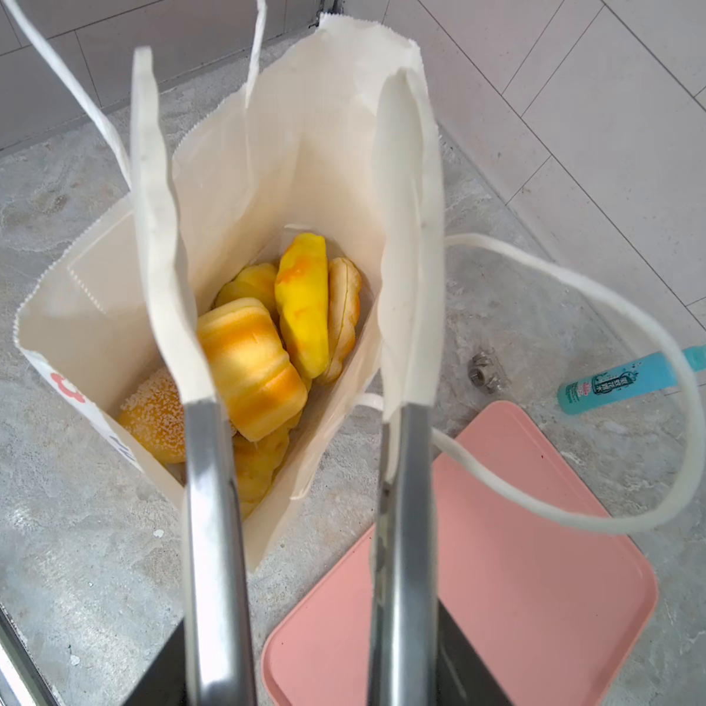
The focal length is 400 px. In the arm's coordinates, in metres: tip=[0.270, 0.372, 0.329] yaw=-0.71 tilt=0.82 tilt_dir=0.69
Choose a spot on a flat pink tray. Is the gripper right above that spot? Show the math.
Flat pink tray: pixel (502, 581)
Where the gripper would land: (251, 550)
Offset right in the picture ≈ 0.260 m
Offset up in the picture ≈ -0.032 m
Picture right, in the arm's axes = (cos(yaw), sin(yaw)) = (cos(-0.71), sin(-0.71)) = (0.758, -0.652)
Picture up, in the arm's axes = (-sin(yaw), cos(yaw)) = (0.652, 0.758)
Move = offset right * picture right + offset up * picture up = 0.260 * (0.758, -0.652) + (-0.032) * (0.652, 0.758) = (0.176, -0.194) m
New position = tip + move = (0.270, 0.372) + (0.176, -0.194) = (0.446, 0.178) m
Distance to move = sqrt(0.176^2 + (-0.194)^2) = 0.262 m
Lined up (within 0.02 m)? 0.262 >= 0.02, so no
